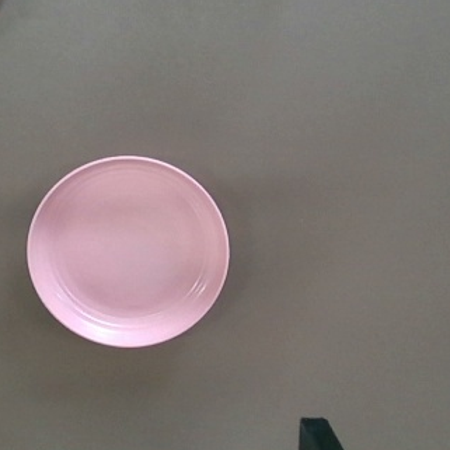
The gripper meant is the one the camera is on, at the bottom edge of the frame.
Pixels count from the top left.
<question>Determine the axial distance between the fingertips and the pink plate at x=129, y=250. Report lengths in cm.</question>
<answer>About 39.5 centimetres.</answer>
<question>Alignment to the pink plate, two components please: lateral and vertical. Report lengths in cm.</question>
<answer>Left by 3.7 centimetres / up by 0.2 centimetres.</answer>
